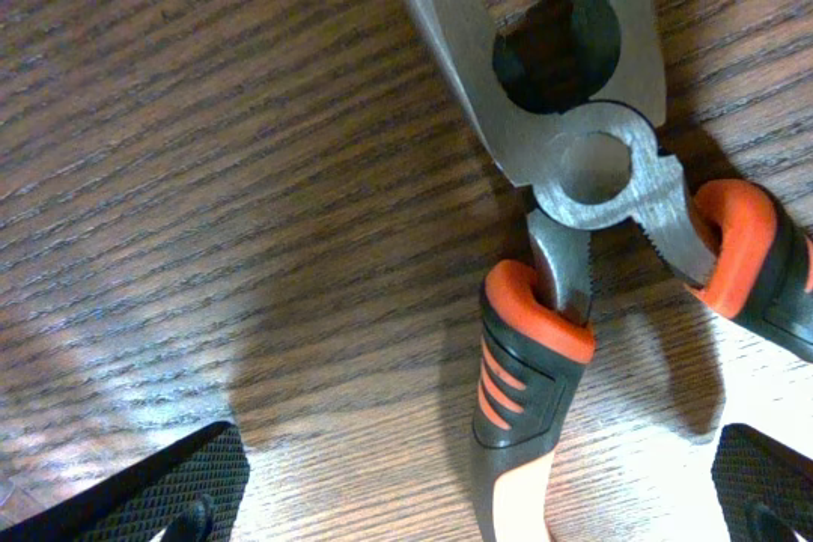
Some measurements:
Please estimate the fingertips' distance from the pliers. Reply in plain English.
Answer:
The distance from the fingertips to the pliers is 0.059 m.
